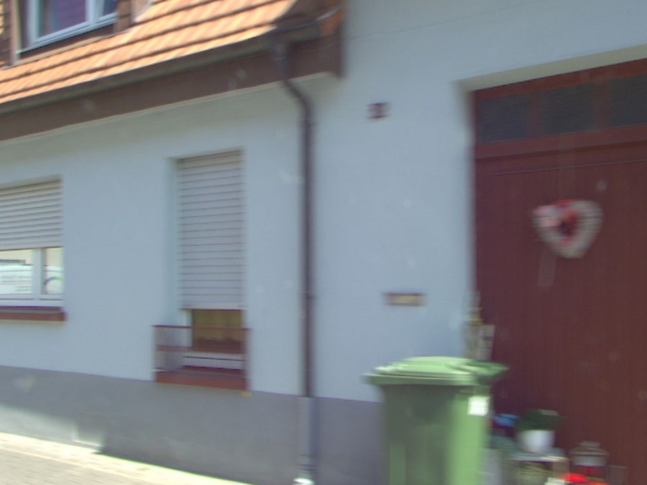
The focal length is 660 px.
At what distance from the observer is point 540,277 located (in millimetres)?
4275

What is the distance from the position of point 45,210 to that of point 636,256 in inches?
230

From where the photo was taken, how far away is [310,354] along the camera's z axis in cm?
482

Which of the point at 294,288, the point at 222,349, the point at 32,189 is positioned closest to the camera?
the point at 294,288

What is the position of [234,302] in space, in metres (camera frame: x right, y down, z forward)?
(-0.74, 0.49, 5.58)

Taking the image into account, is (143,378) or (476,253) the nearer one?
(476,253)

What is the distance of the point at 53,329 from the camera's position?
6715mm

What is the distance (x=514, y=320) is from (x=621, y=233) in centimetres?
87

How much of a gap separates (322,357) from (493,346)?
126cm

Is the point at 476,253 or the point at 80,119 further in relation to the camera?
the point at 80,119

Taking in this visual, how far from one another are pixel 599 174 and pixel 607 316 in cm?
86

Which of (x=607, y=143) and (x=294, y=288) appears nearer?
(x=607, y=143)

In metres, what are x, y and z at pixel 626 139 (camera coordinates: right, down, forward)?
(1.86, -0.61, 4.00)

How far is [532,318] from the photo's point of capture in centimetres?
430

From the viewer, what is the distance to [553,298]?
422cm

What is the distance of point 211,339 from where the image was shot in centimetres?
577

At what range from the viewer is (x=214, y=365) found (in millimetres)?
5611

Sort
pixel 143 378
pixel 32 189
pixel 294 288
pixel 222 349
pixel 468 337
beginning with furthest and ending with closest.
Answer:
pixel 32 189
pixel 222 349
pixel 143 378
pixel 294 288
pixel 468 337

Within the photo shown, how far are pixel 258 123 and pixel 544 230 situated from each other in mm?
2380

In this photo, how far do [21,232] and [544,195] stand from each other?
5713mm

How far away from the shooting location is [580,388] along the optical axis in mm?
4077

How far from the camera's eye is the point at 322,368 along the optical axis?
4.86 meters

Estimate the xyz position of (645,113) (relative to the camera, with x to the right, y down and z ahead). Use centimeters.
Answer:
(193, -74, 390)
